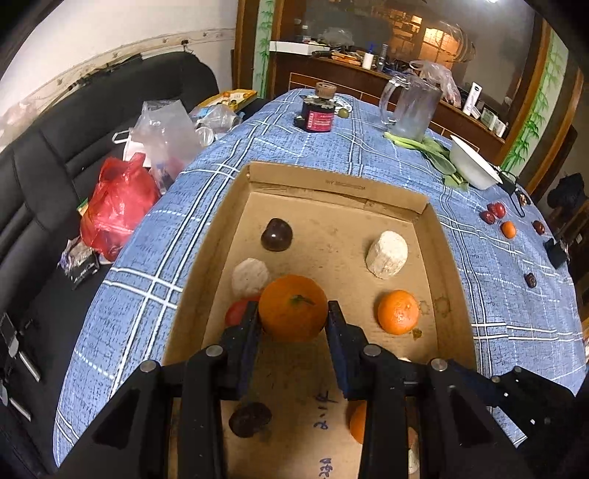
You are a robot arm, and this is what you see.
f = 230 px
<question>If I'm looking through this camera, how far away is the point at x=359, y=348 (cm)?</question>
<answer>around 7.9 cm</answer>
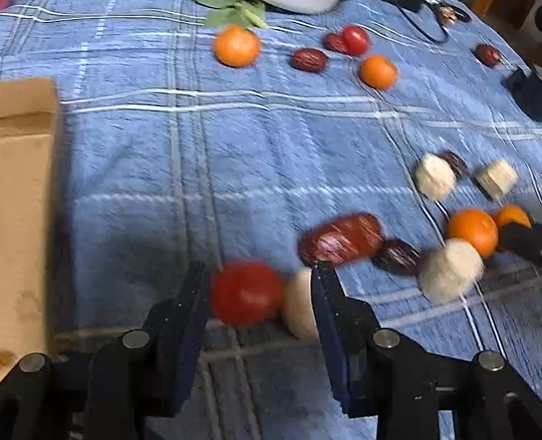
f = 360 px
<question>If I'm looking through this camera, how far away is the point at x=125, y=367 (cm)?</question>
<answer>around 6.9 cm</answer>
